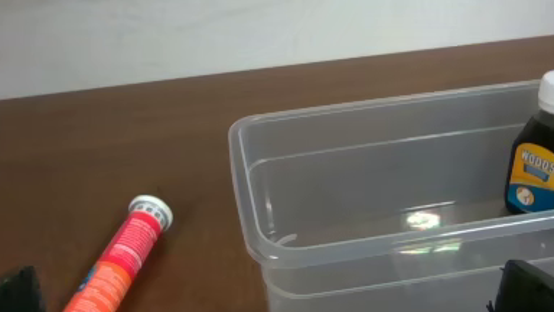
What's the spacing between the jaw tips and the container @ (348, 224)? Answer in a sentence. The distance from the fingertips to the container @ (348, 224) is 27.8 centimetres.
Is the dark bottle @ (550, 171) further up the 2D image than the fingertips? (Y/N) Y.
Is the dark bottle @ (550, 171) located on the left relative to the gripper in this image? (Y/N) N.
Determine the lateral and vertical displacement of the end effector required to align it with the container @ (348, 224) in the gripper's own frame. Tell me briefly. It's 5.7 centimetres right and 15.8 centimetres down.
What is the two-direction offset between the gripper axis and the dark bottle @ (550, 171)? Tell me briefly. Move the gripper 18.9 centimetres right and 9.7 centimetres down.
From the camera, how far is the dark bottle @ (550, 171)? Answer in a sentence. The range from the camera to the dark bottle @ (550, 171) is 31.8 centimetres.
